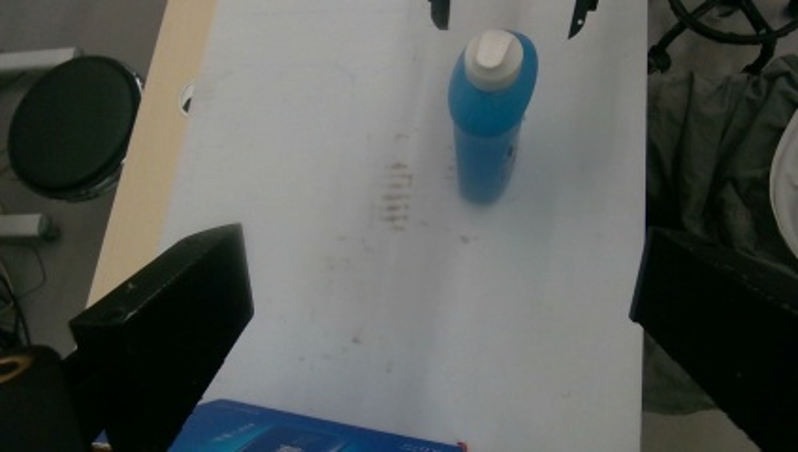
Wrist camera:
Operator: Confirm or deny: the cap is wider than 2 centimetres.
a. Yes b. No
Robot: a
Operator: The blue bottle — depth?
a. 11 centimetres b. 23 centimetres c. 5 centimetres
Robot: b
Operator: Which is closer: the box, the cap?
a. the box b. the cap
Robot: b
